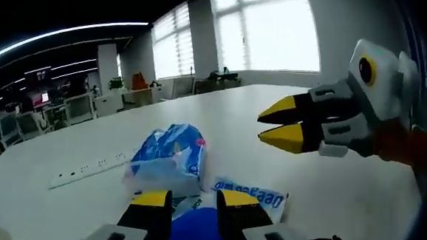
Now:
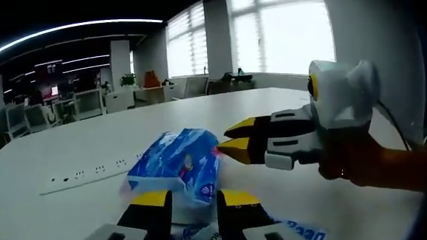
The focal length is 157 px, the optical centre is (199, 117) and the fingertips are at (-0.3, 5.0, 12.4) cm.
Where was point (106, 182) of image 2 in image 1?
[109, 173]
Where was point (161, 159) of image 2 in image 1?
[157, 146]
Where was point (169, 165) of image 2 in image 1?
[164, 149]
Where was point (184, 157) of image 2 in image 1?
[173, 146]
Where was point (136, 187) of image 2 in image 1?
[138, 172]
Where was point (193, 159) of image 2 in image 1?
[181, 147]
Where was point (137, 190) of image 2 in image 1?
[139, 175]
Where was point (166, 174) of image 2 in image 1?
[162, 156]
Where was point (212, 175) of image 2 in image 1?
[198, 158]
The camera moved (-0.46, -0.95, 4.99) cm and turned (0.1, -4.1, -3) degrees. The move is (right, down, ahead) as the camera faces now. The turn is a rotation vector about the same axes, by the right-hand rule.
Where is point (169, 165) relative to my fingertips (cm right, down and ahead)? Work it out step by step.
In image 1: (164, 149)
Lens distortion: small
Corrected for the turn = (164, 149) rotated by (-0.1, 4.1, 3) degrees = (174, 147)
Parallax in y = 147 - 165 = -18 px
Pixels from centre = 147 - 117 = 30 px
Depth = (focal length * move down - pixels from centre * move ahead) / parallax = (157 * (-0.95) - 30 * 4.99) / (-18) = (-149.15 - 149.7) / (-18) = -298.85 / (-18) = 16.6 cm
Right of the camera ~ -3.3 cm
Down from the camera ~ 5.3 cm
Offset = (right, down, depth) - fingertips = (-3.3, 5.3, 16.6) - (-0.3, 5.0, 12.4) = (-3.0, 0.3, 4.2) cm
Between the fingers? no
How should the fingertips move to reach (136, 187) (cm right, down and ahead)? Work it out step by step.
In image 1: (138, 172)
Lens distortion: too large to triangulate
Estimated depth ~ 15.5 cm
Right of the camera ~ -7.1 cm
Down from the camera ~ 8.0 cm
Offset = (right, down, depth) - fingertips = (-7.1, 8.0, 15.5) - (-0.3, 5.0, 12.4) = (-6.8, 3.0, 3.1) cm
Between the fingers? no
